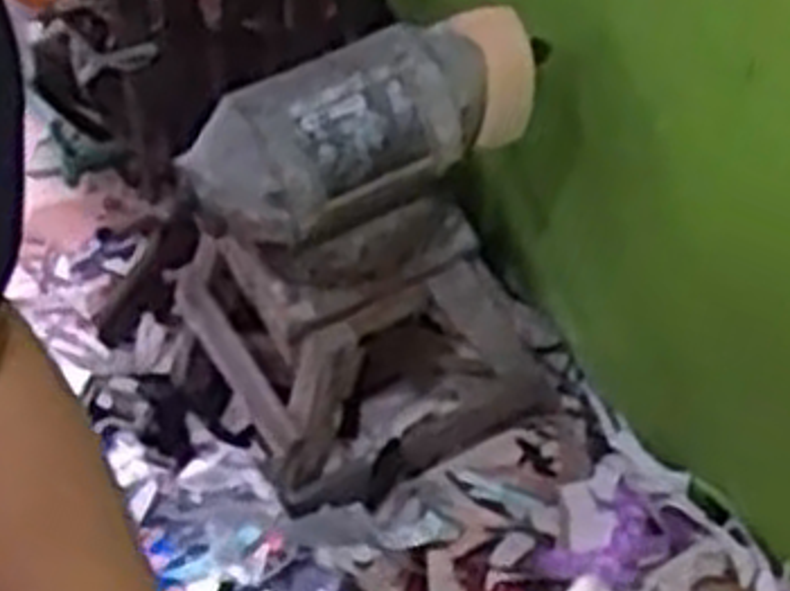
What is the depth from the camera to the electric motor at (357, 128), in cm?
132.5
